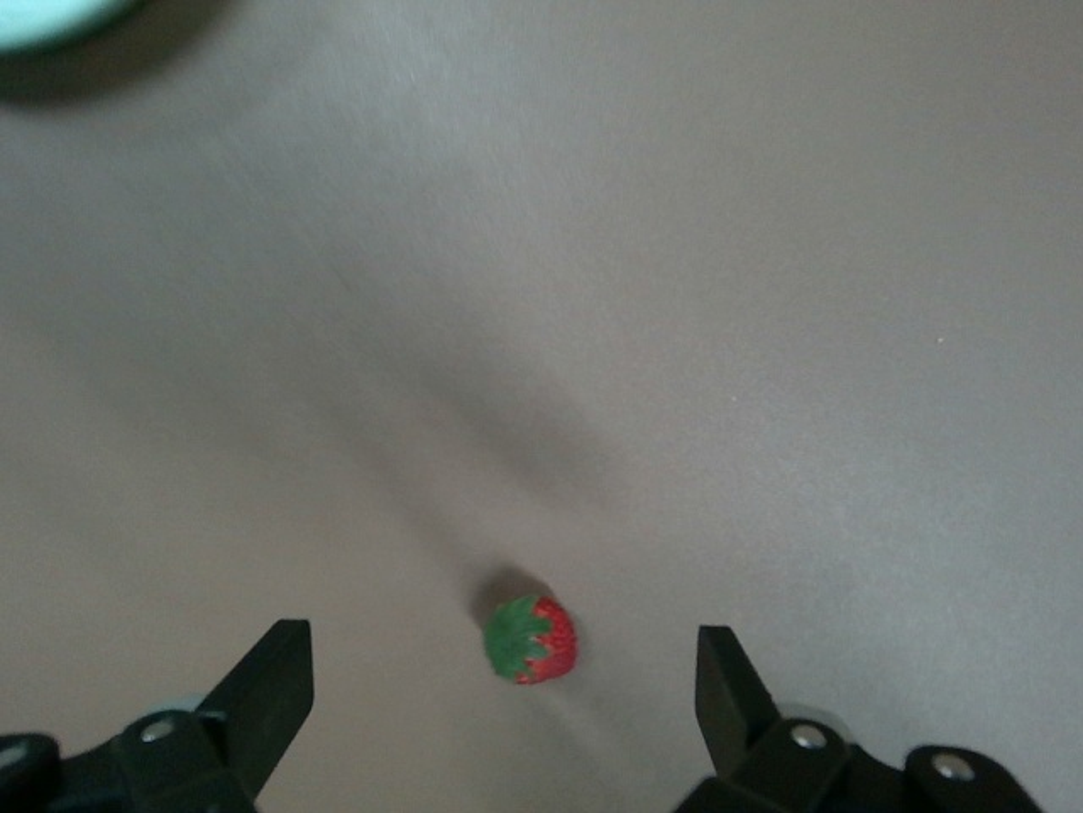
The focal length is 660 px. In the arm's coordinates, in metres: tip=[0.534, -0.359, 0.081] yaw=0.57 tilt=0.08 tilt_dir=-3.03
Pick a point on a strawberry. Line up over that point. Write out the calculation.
Strawberry: pixel (528, 630)
Going straight down, the gripper lands at: (536, 567)
Gap right in the picture ≈ -0.002 m
Gap up in the picture ≈ -0.018 m
Picture right, in the arm's axes = (cos(yaw), sin(yaw)) = (cos(0.57), sin(0.57)) = (0.842, 0.540)
Picture up, in the arm's axes = (-sin(yaw), cos(yaw)) = (-0.540, 0.842)
Move = gap right × picture right + gap up × picture up = -0.002 × (0.842, 0.540) + (-0.018) × (-0.540, 0.842) = (0.008, -0.016) m
Target = tip + move = (0.534, -0.359) + (0.008, -0.016) = (0.542, -0.375) m
Length of the move = √(0.008² + (-0.016)²) = 0.018 m
Lined up already (within 0.02 m)? 0.018 < 0.02, so yes
